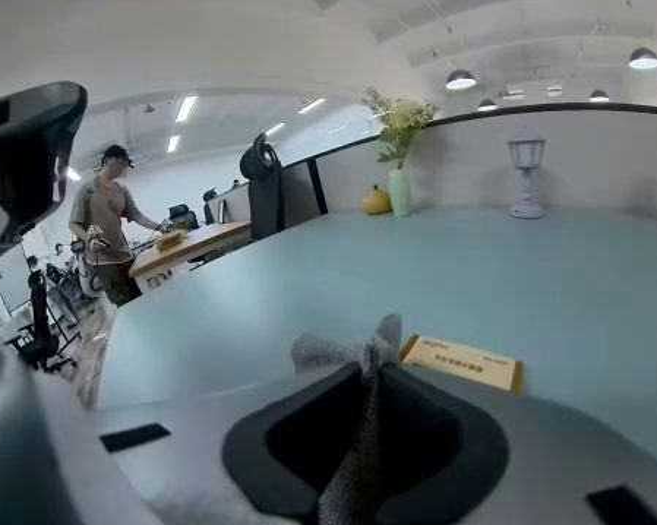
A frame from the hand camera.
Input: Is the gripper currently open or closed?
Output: Closed on grey fabric
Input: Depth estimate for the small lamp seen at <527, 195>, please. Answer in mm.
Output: Close to 327 mm.
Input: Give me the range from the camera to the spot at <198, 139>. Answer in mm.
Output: About 4453 mm from the camera.
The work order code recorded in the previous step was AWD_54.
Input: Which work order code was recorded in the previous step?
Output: AWD_54
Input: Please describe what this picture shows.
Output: A gripper holds a piece of grey fabric over a pale blue-green table bearing a box, a vase of flowers, a yellow rounded object and a white lantern, while a person in a cap stands at another table in the background.
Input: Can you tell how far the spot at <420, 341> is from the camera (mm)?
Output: The spot at <420, 341> sits about 145 mm away.
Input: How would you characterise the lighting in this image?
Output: Bright indoor lighting
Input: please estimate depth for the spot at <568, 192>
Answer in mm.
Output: Depth: 310 mm.
